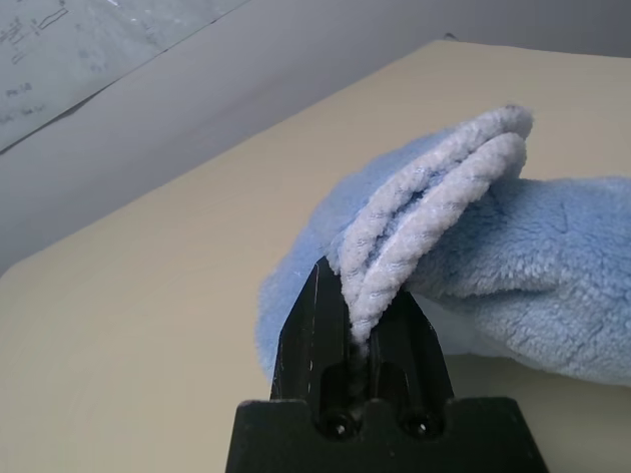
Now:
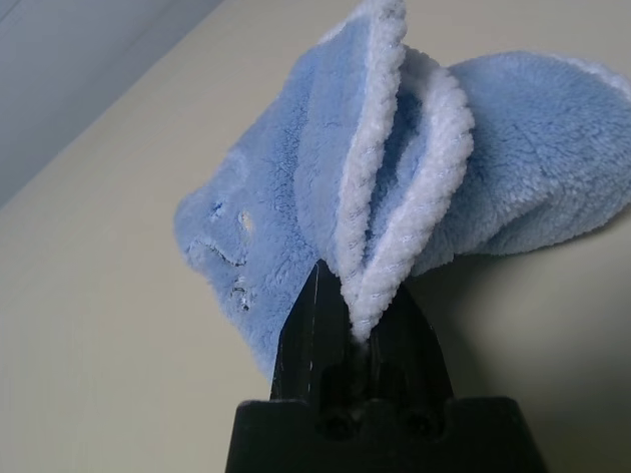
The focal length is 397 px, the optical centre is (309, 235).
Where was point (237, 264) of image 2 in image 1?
hidden
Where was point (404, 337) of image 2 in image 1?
on the gripper
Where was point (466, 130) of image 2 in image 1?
moved
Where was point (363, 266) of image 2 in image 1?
moved
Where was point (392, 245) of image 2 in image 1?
moved
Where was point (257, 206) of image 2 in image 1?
hidden
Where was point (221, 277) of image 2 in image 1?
hidden
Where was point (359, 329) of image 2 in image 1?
moved
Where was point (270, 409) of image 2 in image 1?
on the gripper
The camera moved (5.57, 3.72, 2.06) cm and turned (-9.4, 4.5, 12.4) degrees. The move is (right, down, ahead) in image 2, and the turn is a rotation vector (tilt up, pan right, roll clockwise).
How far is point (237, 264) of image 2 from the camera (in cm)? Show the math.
Match in image 1: hidden, so can't triangulate
Depth by eye ≈ 13.9 cm
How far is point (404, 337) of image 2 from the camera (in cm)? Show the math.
Match in image 1: it moves with the camera, so can't triangulate
Depth by eye ≈ 8.6 cm
